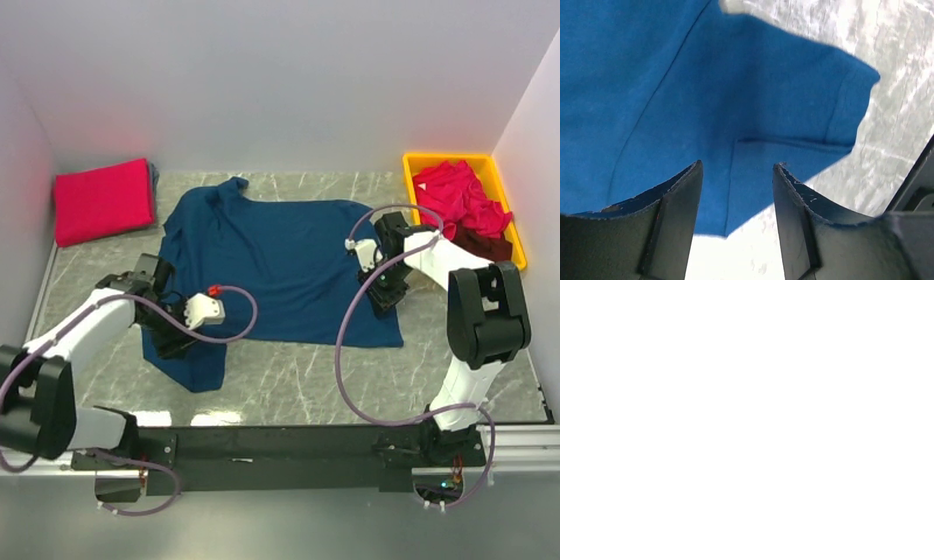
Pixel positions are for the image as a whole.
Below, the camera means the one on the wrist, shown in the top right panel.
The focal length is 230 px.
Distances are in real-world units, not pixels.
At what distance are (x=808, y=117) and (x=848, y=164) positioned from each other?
60 mm

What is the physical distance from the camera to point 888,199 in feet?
0.703

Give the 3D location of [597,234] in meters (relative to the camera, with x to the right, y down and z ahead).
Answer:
(-0.032, 0.020, 0.048)

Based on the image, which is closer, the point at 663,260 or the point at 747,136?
the point at 663,260

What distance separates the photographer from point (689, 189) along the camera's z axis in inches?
4.59

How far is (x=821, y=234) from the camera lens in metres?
0.054

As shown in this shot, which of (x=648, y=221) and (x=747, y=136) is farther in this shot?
(x=747, y=136)

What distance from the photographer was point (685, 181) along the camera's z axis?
0.362 ft

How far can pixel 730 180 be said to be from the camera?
194 mm

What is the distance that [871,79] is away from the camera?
0.533 feet

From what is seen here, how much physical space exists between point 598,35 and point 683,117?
73 millimetres

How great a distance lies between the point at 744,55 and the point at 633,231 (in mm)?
127

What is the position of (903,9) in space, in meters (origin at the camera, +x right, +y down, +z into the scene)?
(0.104, -0.087, 0.149)

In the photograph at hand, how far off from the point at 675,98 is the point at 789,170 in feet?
0.349

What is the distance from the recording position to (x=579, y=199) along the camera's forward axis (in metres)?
0.193

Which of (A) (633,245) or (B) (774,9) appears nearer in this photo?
(A) (633,245)

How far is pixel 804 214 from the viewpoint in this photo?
0.235 ft
